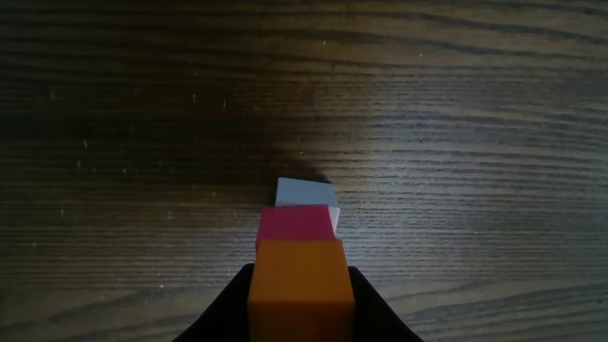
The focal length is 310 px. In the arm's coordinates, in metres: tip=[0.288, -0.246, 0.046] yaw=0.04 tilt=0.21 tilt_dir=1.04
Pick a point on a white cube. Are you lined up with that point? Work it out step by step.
White cube: pixel (308, 193)
Going straight down, the gripper lands at: (298, 285)
Error right in the picture ≈ 0.008 m
Error up in the picture ≈ 0.014 m
Picture right, in the arm's axes = (cos(yaw), sin(yaw)) = (cos(0.04), sin(0.04)) = (0.999, 0.040)
Picture up, in the arm's axes = (-sin(yaw), cos(yaw)) = (-0.040, 0.999)
Move = error right × picture right + error up × picture up = 0.008 × (0.999, 0.040) + 0.014 × (-0.040, 0.999) = (0.007, 0.014) m
New position = tip + move = (0.288, -0.246) + (0.007, 0.014) = (0.295, -0.232) m
Length of the move = √(0.007² + 0.014²) = 0.016 m
Lined up (within 0.02 m)? 0.016 < 0.02, so yes
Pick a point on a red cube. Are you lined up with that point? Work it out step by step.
Red cube: pixel (296, 225)
Going straight down, the gripper lands at: (298, 285)
Error right in the picture ≈ 0.000 m
Error up in the picture ≈ 0.012 m
Picture right, in the arm's axes = (cos(yaw), sin(yaw)) = (cos(0.04), sin(0.04)) = (0.999, 0.040)
Picture up, in the arm's axes = (-sin(yaw), cos(yaw)) = (-0.040, 0.999)
Move = error right × picture right + error up × picture up = 0.000 × (0.999, 0.040) + 0.012 × (-0.040, 0.999) = (0.000, 0.012) m
New position = tip + move = (0.288, -0.246) + (0.000, 0.012) = (0.288, -0.234) m
Length of the move = √(0.000² + 0.012²) = 0.012 m
Lined up (within 0.02 m)? 0.012 < 0.02, so yes
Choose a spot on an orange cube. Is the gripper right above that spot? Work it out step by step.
Orange cube: pixel (299, 284)
Going straight down, the gripper lands at: (298, 285)
Error right in the picture ≈ -0.001 m
Error up in the picture ≈ 0.011 m
Picture right, in the arm's axes = (cos(yaw), sin(yaw)) = (cos(0.04), sin(0.04)) = (0.999, 0.040)
Picture up, in the arm's axes = (-sin(yaw), cos(yaw)) = (-0.040, 0.999)
Move = error right × picture right + error up × picture up = -0.001 × (0.999, 0.040) + 0.011 × (-0.040, 0.999) = (-0.001, 0.011) m
New position = tip + move = (0.288, -0.246) + (-0.001, 0.011) = (0.287, -0.235) m
Length of the move = √((-0.001)² + 0.011²) = 0.011 m
Lined up (within 0.02 m)? 0.011 < 0.02, so yes
